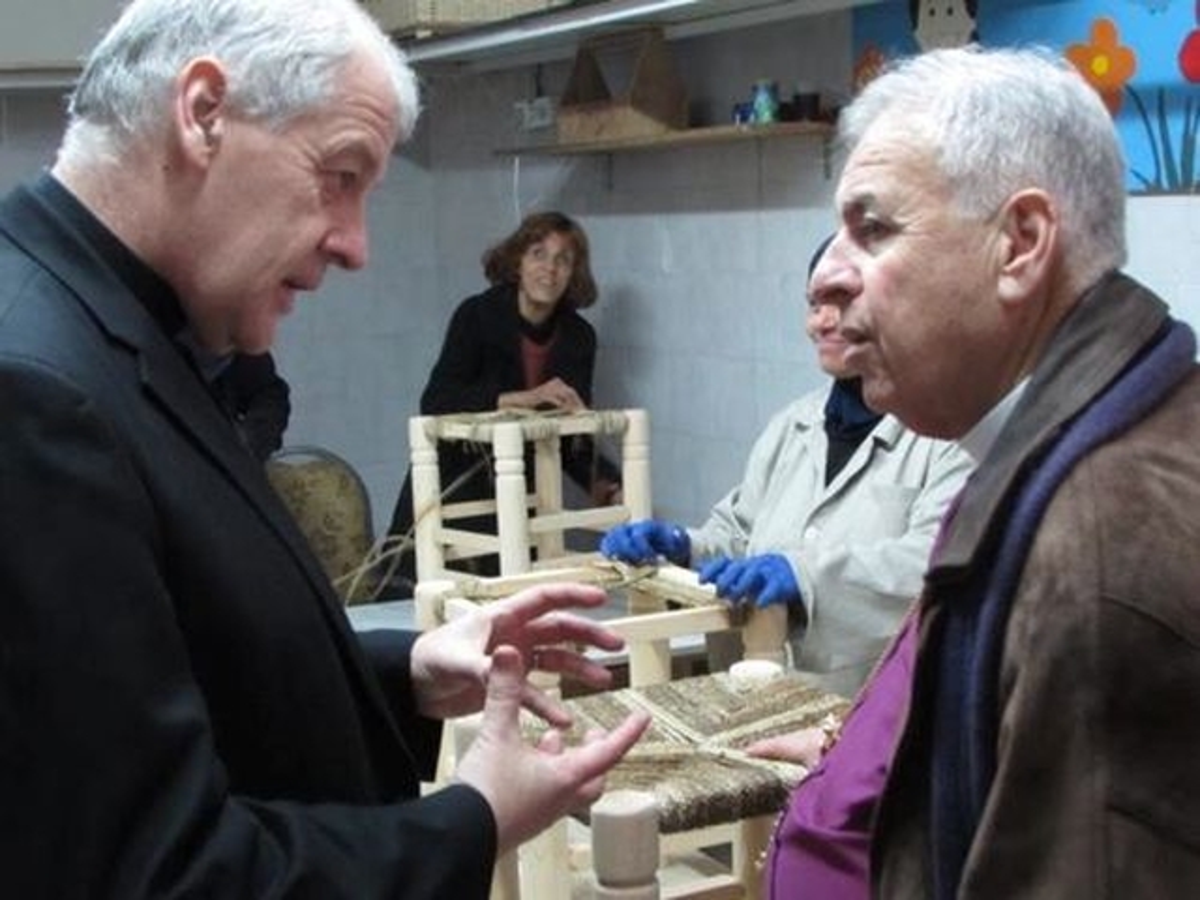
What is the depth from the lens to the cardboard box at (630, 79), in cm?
418.8
